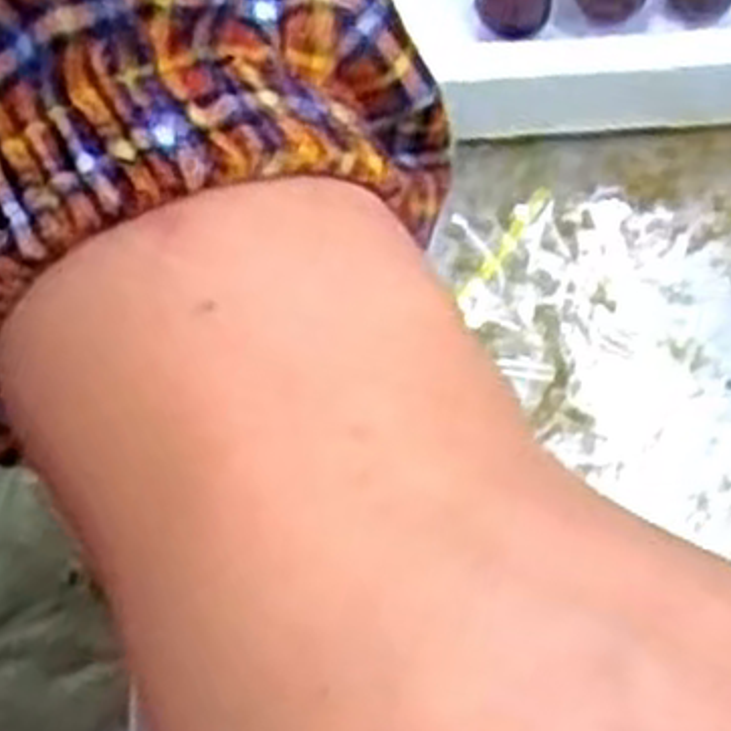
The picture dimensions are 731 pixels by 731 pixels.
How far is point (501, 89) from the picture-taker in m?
0.544

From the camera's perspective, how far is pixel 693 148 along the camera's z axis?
55.9 cm

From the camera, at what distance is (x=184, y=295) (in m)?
0.193

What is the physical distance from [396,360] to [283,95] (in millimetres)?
46

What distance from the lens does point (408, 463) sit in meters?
0.181

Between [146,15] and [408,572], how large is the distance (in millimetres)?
83

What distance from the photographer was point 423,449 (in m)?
0.182

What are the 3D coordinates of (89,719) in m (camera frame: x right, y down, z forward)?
(-0.115, 0.149, 0.684)

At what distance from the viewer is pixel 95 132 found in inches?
8.06

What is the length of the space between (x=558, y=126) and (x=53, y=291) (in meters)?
0.384

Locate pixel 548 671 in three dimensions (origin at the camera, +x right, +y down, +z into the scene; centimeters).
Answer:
(1.9, 3.2, 16.4)

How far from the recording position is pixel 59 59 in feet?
0.678

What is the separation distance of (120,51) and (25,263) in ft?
0.100

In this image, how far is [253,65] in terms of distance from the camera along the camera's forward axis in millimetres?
216

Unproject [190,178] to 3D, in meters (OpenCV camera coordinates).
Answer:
(-0.022, -0.024, 0.202)

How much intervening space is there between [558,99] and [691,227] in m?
0.065

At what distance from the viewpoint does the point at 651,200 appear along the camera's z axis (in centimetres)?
55.1
